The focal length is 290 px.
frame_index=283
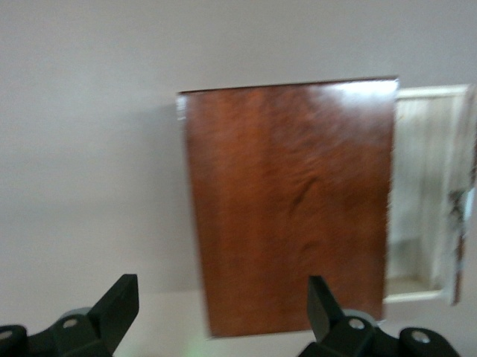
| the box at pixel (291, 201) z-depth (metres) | 0.37 |
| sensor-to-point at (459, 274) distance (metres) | 0.43 |
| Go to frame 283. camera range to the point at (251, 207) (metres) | 0.37 |
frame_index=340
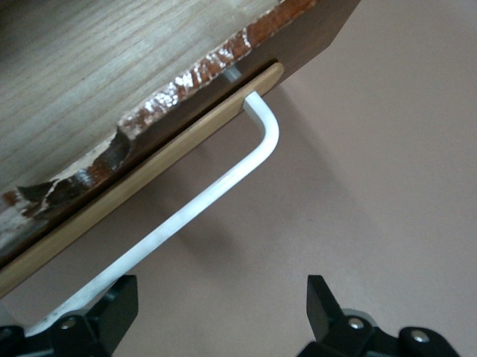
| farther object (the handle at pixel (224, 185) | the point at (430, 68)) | point at (430, 68) |
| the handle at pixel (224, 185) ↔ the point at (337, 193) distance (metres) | 0.19 |
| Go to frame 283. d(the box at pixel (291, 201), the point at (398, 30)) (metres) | 0.40 |
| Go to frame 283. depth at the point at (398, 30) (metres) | 0.52 |
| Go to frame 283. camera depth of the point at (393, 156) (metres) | 0.36 |
